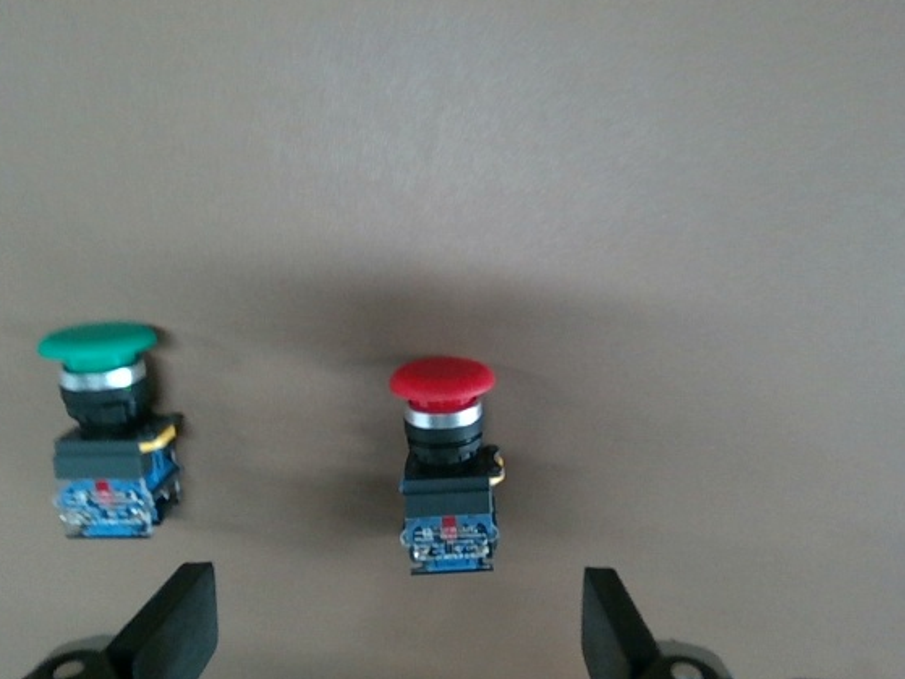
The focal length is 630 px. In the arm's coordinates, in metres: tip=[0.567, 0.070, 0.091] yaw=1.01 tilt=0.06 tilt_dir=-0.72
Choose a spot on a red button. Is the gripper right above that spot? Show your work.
Red button: at (442, 451)
Spot straight below the gripper: (416, 484)
Error right in the picture ≈ 0.010 m
Error up in the picture ≈ 0.012 m
Picture right, in the arm's axes = (cos(yaw), sin(yaw)) = (cos(1.01), sin(1.01)) = (0.532, 0.847)
Picture up, in the arm's axes = (-sin(yaw), cos(yaw)) = (-0.847, 0.532)
Move = error right × picture right + error up × picture up = 0.010 × (0.532, 0.847) + 0.012 × (-0.847, 0.532) = (-0.005, 0.015) m
Goal = tip + move = (0.567, 0.070) + (-0.005, 0.015) = (0.562, 0.085) m
Length of the move = √((-0.005)² + 0.015²) = 0.016 m
Lined up (within 0.02 m)? 0.016 < 0.02, so yes
